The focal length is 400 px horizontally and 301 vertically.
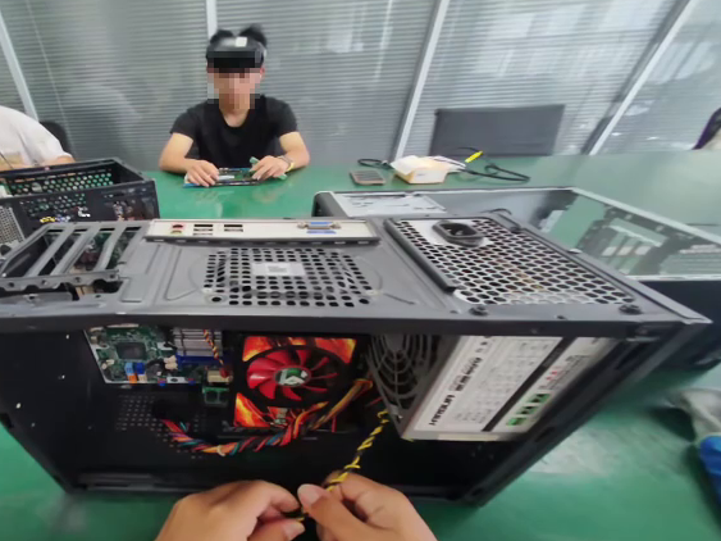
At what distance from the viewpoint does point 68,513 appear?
0.245m

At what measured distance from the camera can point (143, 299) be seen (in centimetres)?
17.4

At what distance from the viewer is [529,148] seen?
6.499 feet

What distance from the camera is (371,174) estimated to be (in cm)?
134.8

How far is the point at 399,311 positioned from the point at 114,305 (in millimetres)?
135

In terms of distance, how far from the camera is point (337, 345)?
0.328 meters

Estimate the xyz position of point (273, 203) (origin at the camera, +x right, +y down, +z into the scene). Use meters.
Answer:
(-0.259, -0.271, 1.254)

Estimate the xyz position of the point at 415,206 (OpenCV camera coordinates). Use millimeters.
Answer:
(71, -126, 705)

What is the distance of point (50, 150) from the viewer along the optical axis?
1.356 meters

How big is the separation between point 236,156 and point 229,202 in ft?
1.478

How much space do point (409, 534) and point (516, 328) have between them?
0.196m

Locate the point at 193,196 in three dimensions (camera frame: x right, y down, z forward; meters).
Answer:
(-0.475, -0.301, 1.143)

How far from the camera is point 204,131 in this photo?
1.427 meters

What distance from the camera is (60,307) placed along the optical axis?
157 millimetres

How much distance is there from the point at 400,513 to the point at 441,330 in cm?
19.6

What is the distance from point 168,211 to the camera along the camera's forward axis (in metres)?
0.983
